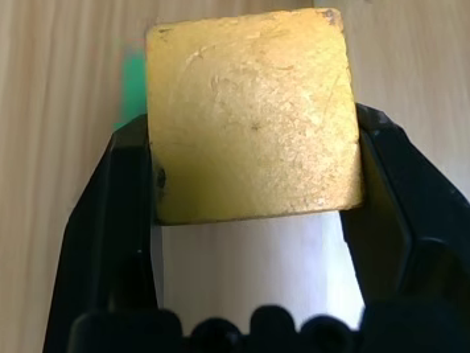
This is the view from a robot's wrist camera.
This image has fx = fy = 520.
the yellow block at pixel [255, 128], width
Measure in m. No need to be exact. Around 0.04 m across.
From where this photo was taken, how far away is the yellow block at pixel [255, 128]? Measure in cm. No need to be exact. Roughly 10 cm.
